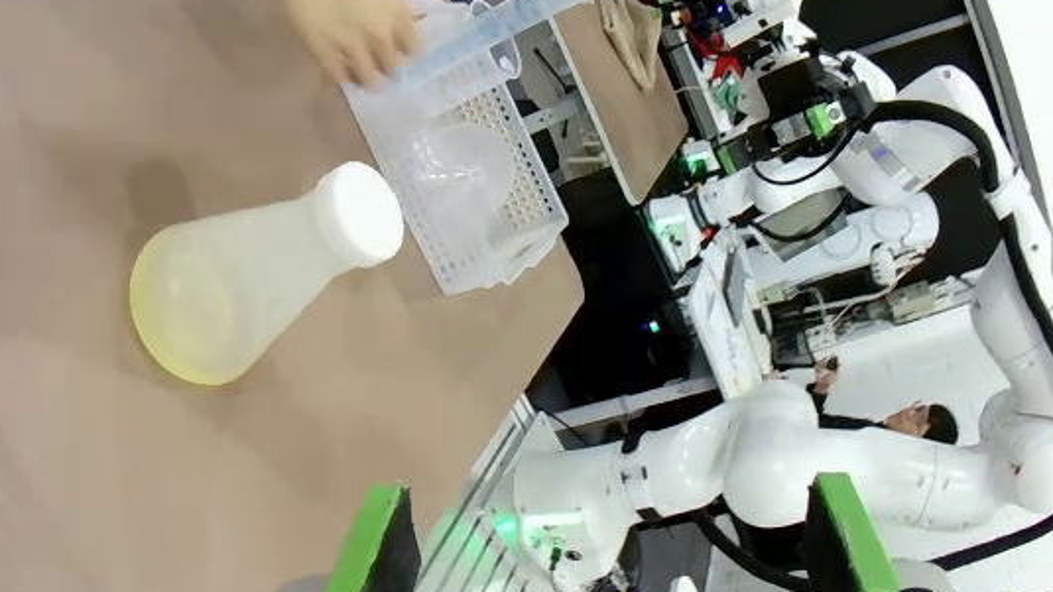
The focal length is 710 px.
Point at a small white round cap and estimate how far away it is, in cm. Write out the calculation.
Pixel: (355, 203)
Edge pixels: (336, 169), (382, 261)
Size in the image = sqrt((382 - 336)^2 + (261 - 169)^2) = 103 px
Real size ≈ 5.1 cm
Depth = focal length * real size / size in the image = 710 * 5.1 / 103 = 35.2 cm
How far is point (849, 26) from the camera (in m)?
4.35
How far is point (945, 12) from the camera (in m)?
4.14
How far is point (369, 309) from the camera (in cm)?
57.5
